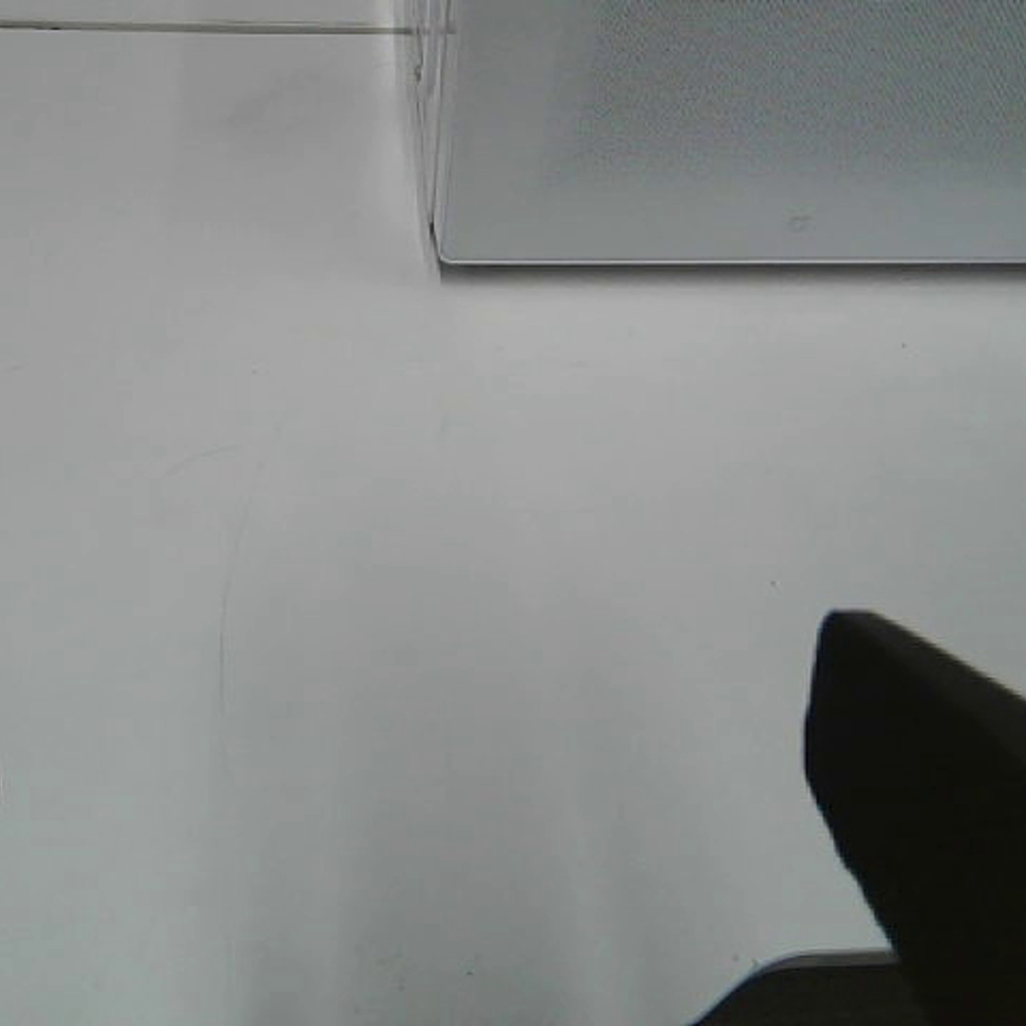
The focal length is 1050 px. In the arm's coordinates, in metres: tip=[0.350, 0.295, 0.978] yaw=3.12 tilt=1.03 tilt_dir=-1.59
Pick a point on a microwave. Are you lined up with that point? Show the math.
Microwave: pixel (749, 127)
Spot straight below the gripper: below the picture
Gap right in the picture ~ 0.159 m
Gap up in the picture ~ 0.363 m
Picture right, in the arm's axes = (cos(yaw), sin(yaw)) = (cos(3.12), sin(3.12)) = (-1.000, 0.022)
Picture up, in the arm's axes = (-sin(yaw), cos(yaw)) = (-0.022, -1.000)
Move = gap right * picture right + gap up * picture up = 0.159 * (-1.000, 0.022) + 0.363 * (-0.022, -1.000) = (-0.167, -0.360) m
New position = tip + move = (0.350, 0.295) + (-0.167, -0.360) = (0.183, -0.065) m
Length of the move = sqrt((-0.167)**2 + (-0.360)**2) = 0.397 m
Lined up (within 0.02 m)? 0.397 >= 0.02, so no
